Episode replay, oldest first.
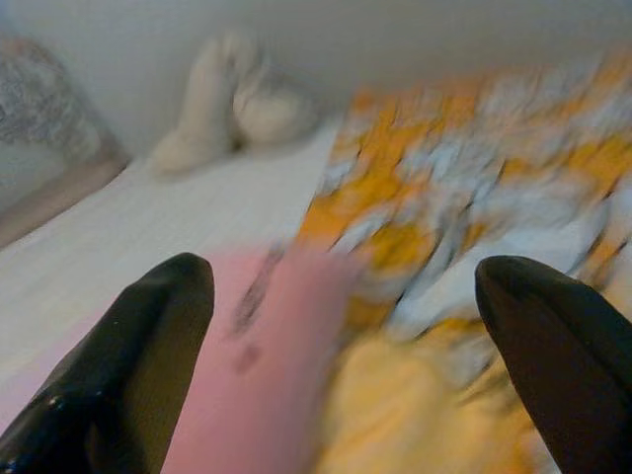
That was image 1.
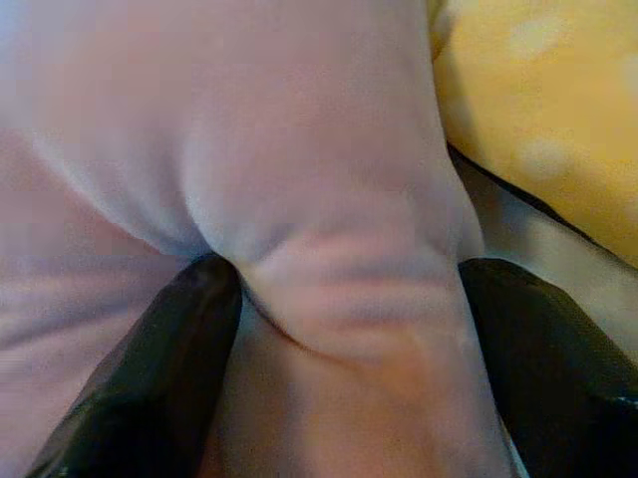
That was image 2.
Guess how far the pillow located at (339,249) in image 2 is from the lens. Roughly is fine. Depth: 8 centimetres.
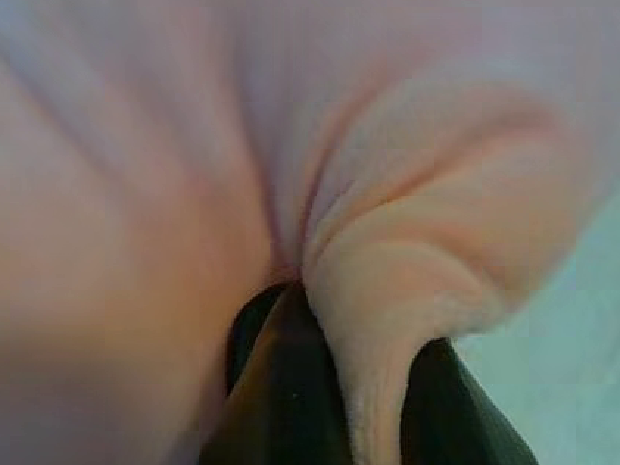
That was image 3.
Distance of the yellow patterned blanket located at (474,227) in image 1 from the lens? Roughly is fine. Approximately 46 centimetres.
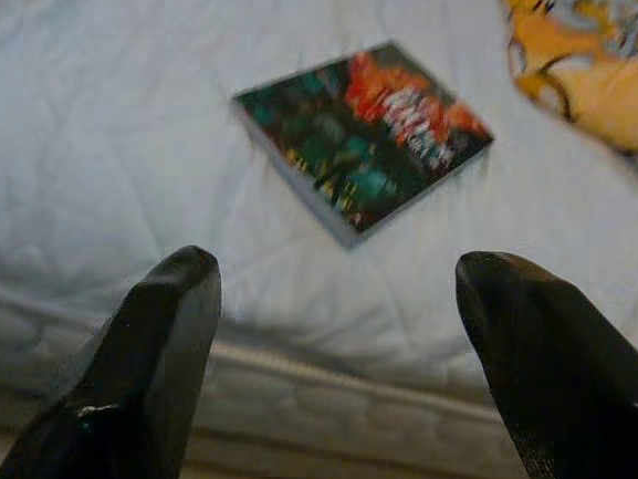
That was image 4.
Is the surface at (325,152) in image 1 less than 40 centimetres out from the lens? No
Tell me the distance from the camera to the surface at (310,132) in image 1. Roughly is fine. Approximately 99 centimetres.
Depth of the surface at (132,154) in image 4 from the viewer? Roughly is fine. Looks like 29 centimetres.
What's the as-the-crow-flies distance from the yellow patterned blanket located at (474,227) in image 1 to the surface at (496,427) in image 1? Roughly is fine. ~27 centimetres
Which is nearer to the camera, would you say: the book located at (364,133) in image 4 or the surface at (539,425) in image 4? The surface at (539,425) in image 4, I think.
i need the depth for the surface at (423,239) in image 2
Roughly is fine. Somewhere near 8 centimetres.
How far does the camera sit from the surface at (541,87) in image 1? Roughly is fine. The surface at (541,87) in image 1 sits about 81 centimetres away.
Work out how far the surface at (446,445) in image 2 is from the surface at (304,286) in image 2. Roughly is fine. Around 4 centimetres.
